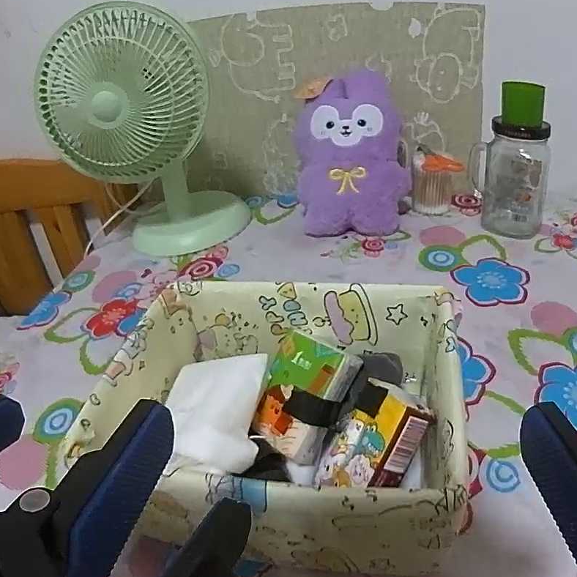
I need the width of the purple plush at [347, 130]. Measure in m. roughly 0.123 m
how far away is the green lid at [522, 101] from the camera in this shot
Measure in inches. It's 17.7 in away.
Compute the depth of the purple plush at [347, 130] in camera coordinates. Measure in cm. Roughly 53.1 cm.
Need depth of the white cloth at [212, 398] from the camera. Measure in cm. I'd say 24.2 cm.
